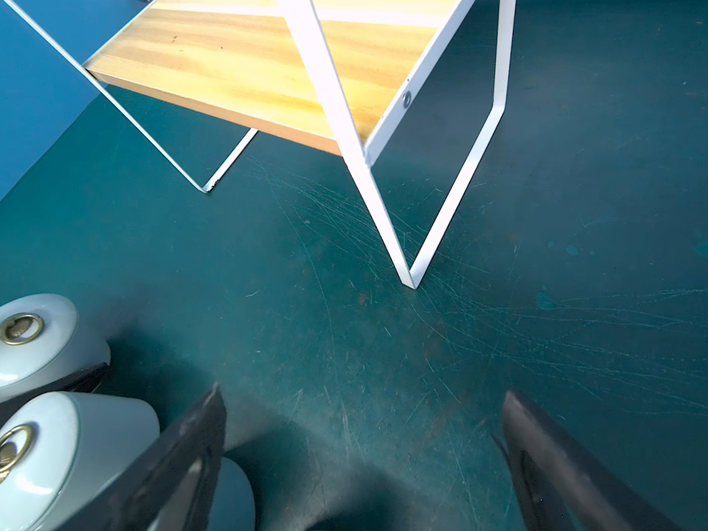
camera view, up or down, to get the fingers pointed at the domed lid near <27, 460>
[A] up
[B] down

[B] down

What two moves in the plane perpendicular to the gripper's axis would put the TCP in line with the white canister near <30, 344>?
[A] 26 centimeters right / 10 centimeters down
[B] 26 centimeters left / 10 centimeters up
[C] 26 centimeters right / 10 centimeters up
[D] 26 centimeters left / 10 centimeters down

[D] 26 centimeters left / 10 centimeters down

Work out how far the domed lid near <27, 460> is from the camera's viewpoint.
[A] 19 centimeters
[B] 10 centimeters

[A] 19 centimeters

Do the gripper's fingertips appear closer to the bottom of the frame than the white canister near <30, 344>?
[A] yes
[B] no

[A] yes

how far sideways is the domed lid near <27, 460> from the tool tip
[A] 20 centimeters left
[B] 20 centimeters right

[A] 20 centimeters left

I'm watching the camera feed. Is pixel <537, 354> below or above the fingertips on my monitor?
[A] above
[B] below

[A] above

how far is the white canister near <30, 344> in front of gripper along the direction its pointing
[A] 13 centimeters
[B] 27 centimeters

[A] 13 centimeters

